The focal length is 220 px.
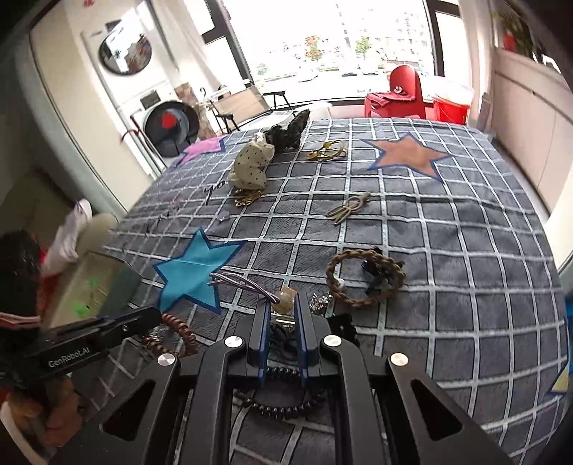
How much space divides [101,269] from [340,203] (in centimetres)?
39.6

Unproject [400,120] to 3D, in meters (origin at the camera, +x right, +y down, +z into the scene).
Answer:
(0.243, -0.252, 0.345)

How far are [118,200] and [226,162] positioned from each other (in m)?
0.915

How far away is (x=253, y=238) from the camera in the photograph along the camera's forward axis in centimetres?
24.2

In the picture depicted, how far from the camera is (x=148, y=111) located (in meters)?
1.236

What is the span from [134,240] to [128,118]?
144.5cm

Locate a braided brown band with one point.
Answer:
(365, 282)

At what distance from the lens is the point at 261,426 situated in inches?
4.68

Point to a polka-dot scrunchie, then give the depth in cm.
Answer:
(250,167), 28.7 cm

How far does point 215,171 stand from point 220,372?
1.273 feet

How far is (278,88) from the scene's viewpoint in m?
1.694

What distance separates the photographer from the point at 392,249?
183 millimetres

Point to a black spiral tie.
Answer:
(282, 411)

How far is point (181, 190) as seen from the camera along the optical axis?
38.6 centimetres

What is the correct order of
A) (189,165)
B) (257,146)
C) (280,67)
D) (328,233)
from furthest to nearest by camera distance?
1. (280,67)
2. (189,165)
3. (257,146)
4. (328,233)

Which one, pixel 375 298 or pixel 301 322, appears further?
pixel 375 298

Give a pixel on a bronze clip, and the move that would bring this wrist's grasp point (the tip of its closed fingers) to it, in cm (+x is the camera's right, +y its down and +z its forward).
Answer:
(349, 208), offset (7.3, -7.5, 9.7)

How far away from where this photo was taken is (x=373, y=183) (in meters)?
0.246

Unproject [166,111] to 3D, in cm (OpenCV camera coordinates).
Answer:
(-89.2, -104.4, 132.1)

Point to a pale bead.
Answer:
[283,299]

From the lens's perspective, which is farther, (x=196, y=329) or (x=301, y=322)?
(x=196, y=329)

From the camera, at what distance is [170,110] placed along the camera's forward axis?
1.345 meters
